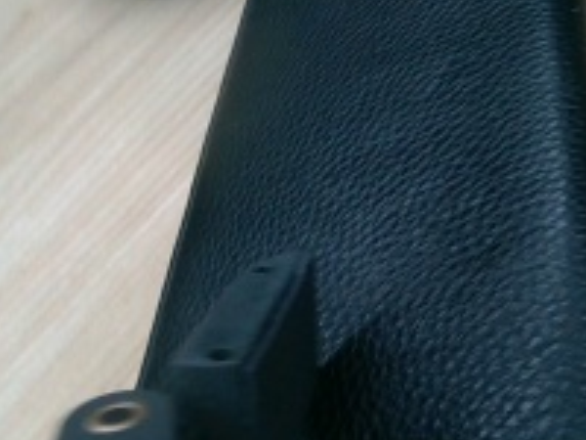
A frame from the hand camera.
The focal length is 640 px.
How far into the scene is point (153, 30), counting from the camera?
[1] 669 mm
[2] 247 mm
[3] 150 mm
[4] 407 mm
Answer: [2]
From where this photo was taken, how far away is point (473, 253)?
[1] 51 mm
[2] 96 mm
Answer: [2]
Point (7, 48) is how far from the camera?
[1] 148 mm
[2] 295 mm
[3] 74 mm
[4] 37 mm
Answer: [2]
